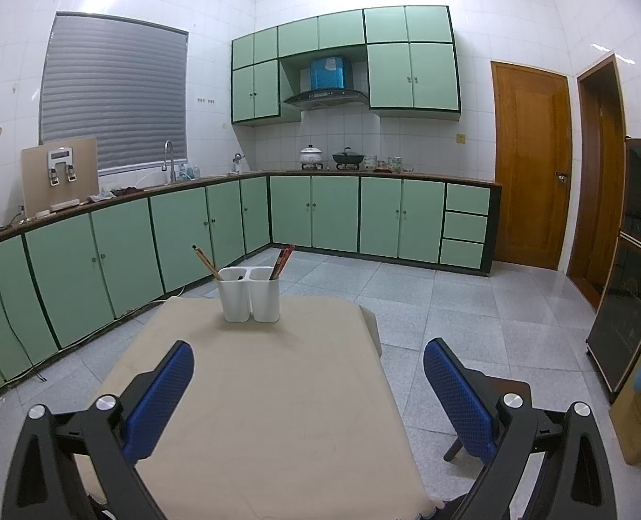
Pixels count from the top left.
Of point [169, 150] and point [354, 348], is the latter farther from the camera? no
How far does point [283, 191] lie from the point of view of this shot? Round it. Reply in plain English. Depth: 2.7 meters.
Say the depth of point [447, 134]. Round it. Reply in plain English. The depth is 2.4 meters.
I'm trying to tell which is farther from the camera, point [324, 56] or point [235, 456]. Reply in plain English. Point [324, 56].
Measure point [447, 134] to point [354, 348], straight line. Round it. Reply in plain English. Just about 2.6 meters.
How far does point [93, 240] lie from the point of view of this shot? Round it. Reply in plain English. About 1.2 meters.
